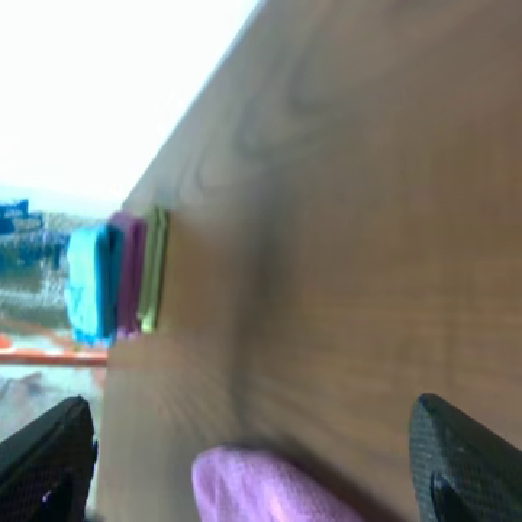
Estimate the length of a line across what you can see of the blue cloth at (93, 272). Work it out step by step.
Physical size ≈ 14.1 cm
Endpoints: (91, 342), (95, 226)
Size in the image = √((95 - 91)² + (342 - 226)²) = 116 px
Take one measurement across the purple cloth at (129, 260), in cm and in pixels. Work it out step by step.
Physical size ≈ 15.0 cm
Endpoints: (126, 214), (136, 334)
Size in the image = √((136 - 126)² + (334 - 214)²) = 120 px
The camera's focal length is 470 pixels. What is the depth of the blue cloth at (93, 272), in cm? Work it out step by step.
Distance from the camera = focal length · physical size / size in the image = 470 · 14.1 / 116 = 57.1 cm
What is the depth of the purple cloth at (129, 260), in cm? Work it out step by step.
Distance from the camera = focal length · physical size / size in the image = 470 · 15.0 / 120 = 58.8 cm
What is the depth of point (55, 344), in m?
1.21
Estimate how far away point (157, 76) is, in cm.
58.1
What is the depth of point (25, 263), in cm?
118.6
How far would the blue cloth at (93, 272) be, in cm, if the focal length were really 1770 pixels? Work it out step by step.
Distance from the camera = focal length · physical size / size in the image = 1770 · 14.1 / 116 = 215.1 cm
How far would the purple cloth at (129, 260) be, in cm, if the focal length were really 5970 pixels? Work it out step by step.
Distance from the camera = focal length · physical size / size in the image = 5970 · 15.0 / 120 = 746.2 cm
